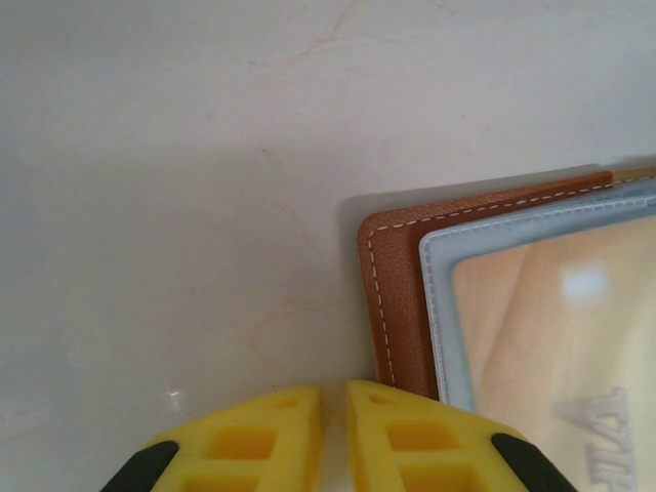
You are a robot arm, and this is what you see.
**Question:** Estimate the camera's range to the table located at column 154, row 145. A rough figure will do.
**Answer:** 7 centimetres

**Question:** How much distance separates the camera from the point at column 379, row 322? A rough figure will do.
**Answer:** 8 centimetres

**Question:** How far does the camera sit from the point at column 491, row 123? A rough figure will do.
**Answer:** 8 centimetres

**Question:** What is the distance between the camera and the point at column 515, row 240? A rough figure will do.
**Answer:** 8 centimetres

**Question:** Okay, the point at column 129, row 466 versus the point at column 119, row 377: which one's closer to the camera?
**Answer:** the point at column 129, row 466

